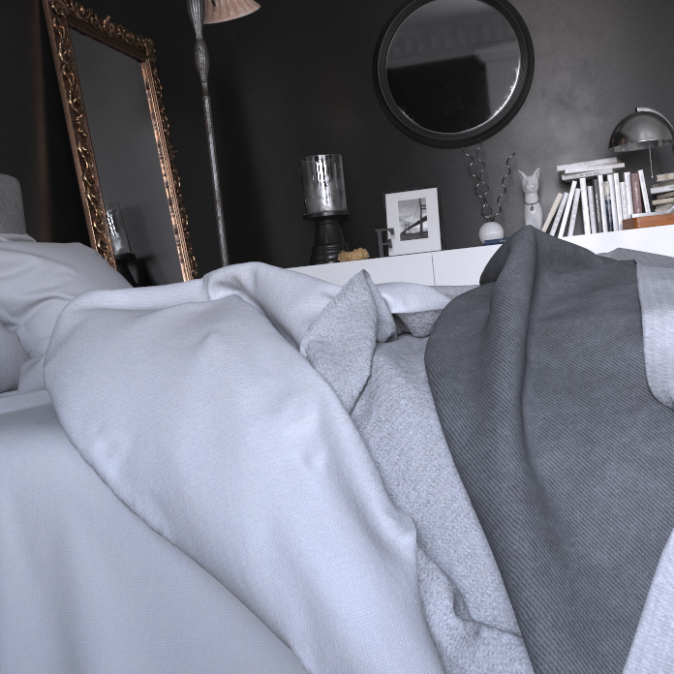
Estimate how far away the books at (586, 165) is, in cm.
458.5
